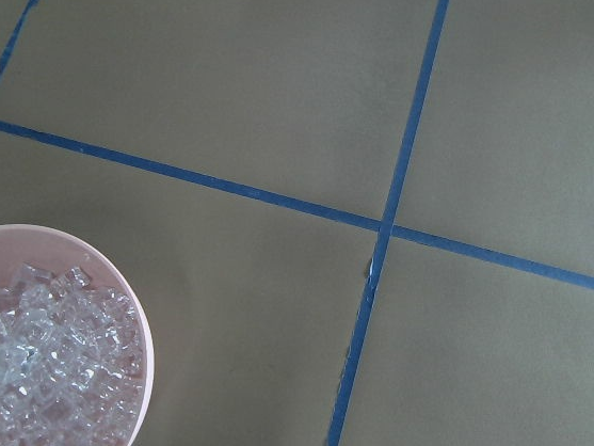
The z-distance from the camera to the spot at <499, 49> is 475 mm.
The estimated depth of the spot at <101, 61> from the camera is 482 mm.
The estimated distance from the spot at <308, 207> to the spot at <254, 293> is 90 mm.
